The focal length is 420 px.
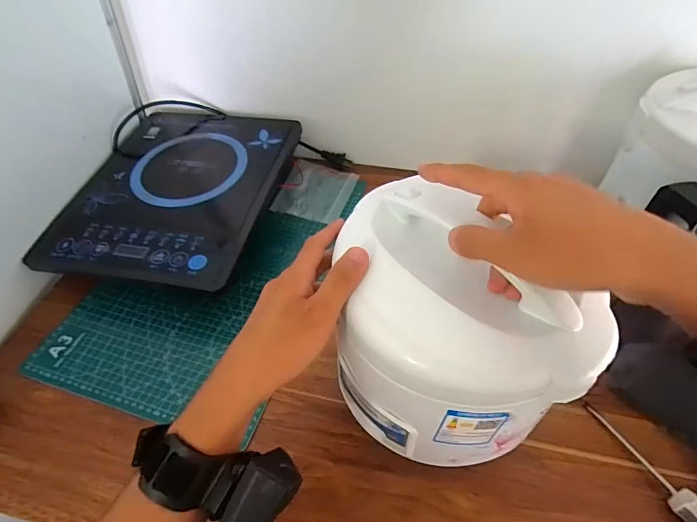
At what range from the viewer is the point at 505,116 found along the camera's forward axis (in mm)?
666

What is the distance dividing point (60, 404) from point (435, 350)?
44.6 cm

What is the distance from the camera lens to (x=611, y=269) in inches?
8.45

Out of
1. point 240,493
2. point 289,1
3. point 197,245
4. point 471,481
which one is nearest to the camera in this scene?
point 240,493

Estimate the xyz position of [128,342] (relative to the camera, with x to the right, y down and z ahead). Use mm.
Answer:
(-274, 101, 521)

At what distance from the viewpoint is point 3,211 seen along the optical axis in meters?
0.519

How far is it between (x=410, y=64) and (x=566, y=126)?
0.258 m

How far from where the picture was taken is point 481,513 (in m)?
0.385

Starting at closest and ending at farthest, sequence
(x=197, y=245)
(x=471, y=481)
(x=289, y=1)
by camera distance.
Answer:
(x=471, y=481) → (x=197, y=245) → (x=289, y=1)

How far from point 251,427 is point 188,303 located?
19.9cm

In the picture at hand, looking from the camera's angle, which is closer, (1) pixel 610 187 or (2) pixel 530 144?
(1) pixel 610 187

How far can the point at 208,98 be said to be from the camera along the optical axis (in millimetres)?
716

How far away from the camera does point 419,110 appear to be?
0.702m

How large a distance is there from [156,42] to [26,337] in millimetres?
481

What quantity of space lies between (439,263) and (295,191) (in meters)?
0.424

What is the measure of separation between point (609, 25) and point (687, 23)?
8.8 centimetres

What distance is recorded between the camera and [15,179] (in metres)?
0.529

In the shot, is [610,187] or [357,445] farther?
[610,187]

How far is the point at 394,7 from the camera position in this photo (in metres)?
0.633

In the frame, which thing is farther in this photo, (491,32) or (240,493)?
(491,32)

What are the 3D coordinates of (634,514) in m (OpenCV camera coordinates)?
(0.260, 0.230, 0.380)

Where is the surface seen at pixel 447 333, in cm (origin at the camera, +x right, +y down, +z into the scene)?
(6.4, 4.7, 27.1)

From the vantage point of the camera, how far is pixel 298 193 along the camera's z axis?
68.8 cm
